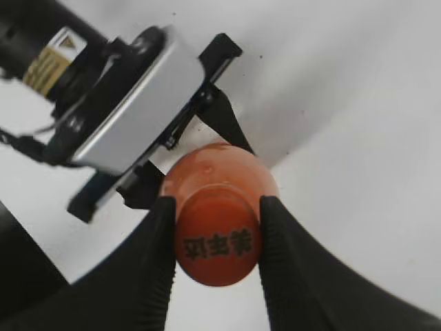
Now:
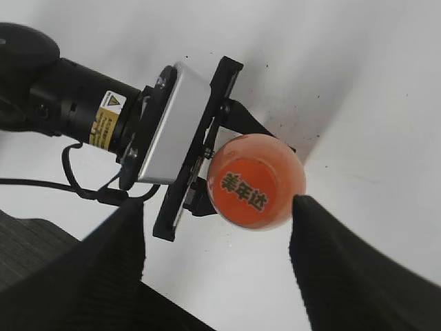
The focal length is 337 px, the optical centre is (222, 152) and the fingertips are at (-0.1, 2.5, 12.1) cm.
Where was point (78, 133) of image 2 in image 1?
[10, 63]
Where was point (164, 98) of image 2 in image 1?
[138, 68]
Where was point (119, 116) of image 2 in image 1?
[71, 64]
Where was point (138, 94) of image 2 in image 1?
[103, 44]
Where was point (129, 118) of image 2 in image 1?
[83, 70]
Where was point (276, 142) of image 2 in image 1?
[259, 167]
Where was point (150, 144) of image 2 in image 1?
[102, 123]
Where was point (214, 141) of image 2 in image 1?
[183, 131]
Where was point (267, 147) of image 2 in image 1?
[250, 172]
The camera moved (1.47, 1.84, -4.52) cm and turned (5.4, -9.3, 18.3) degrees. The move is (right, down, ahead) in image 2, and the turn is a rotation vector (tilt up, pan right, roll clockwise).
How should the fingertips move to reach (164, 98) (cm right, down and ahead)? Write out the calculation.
Match in image 1: (138, 68)
Lens distortion: small
With the camera's turn undone = (138, 68) rotated by (-5.4, 9.3, -18.3) degrees = (178, 123)
Disparity in y = 123 - 98 = 25 px
Pixels from centre = 123 - 152 = -29 px
Depth = (focal length · move down - pixels from centre · move ahead) / disparity = (337 · 1.84 - (-29) · (-4.52)) / 25 = (620.08 - 131.08) / 25 = 489 / 25 = 19.6 cm
Right of the camera = (x - centre x) · depth / focal length = (164 - 222) · 19.6 / 337 = -3.4 cm
Down from the camera = (y - centre y) · depth / focal length = (98 - 152) · 19.6 / 337 = -3.1 cm
From the fingertips = (right, down, depth) - fingertips = (-3.4, -3.1, 19.6) - (-0.1, 2.5, 12.1) = (-3.3, -5.6, 7.5) cm
Between the fingers? no
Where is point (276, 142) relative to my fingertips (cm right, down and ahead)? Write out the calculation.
Match in image 1: (259, 167)
Lens distortion: small
With the camera's turn undone = (259, 167) rotated by (-5.4, 9.3, -18.3) degrees = (324, 178)
Disparity in x = 324 - 276 = 48 px
Pixels from centre = 324 - 222 = 102 px
Depth = (focal length · move right - pixels from centre · move ahead) / disparity = (337 · 1.47 - 102 · (-4.52)) / 48 = (495.39 - (-461.04)) / 48 = 956.43 / 48 = 19.9 cm
Right of the camera = (x - centre x) · depth / focal length = (276 - 222) · 19.9 / 337 = 3.2 cm
Down from the camera = (y - centre y) · depth / focal length = (142 - 152) · 19.9 / 337 = -0.6 cm
From the fingertips = (right, down, depth) - fingertips = (3.2, -0.6, 19.9) - (-0.1, 2.5, 12.1) = (3.3, -3.1, 7.8) cm
Between the fingers? no
